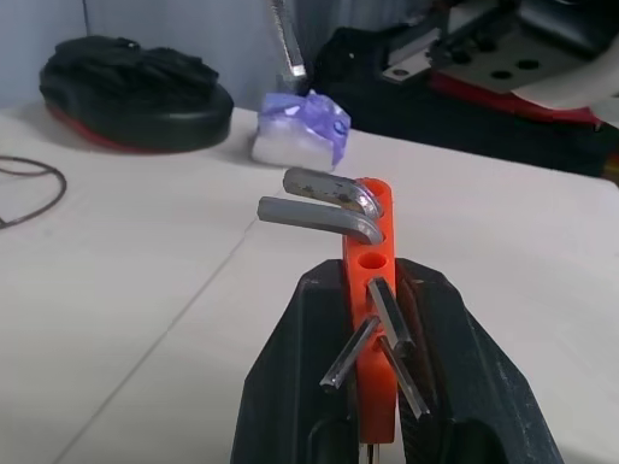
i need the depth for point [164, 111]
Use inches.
Depth: 20.3 inches.
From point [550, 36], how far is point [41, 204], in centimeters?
Estimated: 40.9 centimeters.
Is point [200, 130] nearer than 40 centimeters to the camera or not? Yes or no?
no
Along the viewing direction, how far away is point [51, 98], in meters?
I'd say 0.550 meters.
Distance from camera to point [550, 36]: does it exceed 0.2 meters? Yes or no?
no
